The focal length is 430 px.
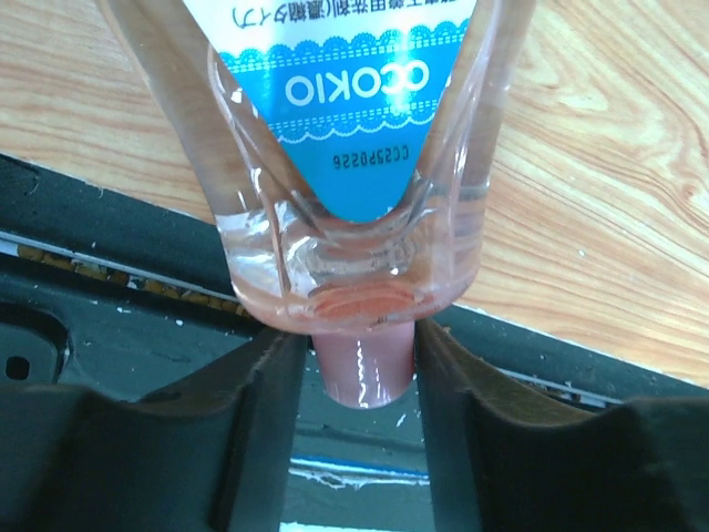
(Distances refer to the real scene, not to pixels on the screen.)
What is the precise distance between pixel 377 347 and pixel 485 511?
0.051 meters

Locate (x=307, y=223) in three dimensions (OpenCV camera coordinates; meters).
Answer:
(-0.011, -0.009, 0.086)

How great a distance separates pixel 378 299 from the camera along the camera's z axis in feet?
0.311

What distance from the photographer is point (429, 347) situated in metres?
0.121

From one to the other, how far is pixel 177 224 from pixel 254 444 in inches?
3.13

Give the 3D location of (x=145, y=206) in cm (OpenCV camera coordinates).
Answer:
(-6.6, -1.9, 13.2)

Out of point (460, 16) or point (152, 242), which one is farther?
point (152, 242)

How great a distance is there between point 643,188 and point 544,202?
37mm

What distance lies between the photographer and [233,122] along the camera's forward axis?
0.076m

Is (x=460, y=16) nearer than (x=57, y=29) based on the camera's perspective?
Yes

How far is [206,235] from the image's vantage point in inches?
5.55

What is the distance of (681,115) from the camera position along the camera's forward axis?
136 millimetres

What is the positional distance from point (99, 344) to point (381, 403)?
0.328ft

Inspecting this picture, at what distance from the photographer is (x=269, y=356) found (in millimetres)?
102

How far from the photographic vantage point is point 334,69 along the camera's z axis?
69mm

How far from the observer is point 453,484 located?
0.296 ft

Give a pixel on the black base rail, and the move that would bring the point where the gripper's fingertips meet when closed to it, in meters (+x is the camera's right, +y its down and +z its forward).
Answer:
(134, 255), offset (-0.074, -0.023, -0.007)

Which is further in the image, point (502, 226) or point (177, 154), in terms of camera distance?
point (502, 226)
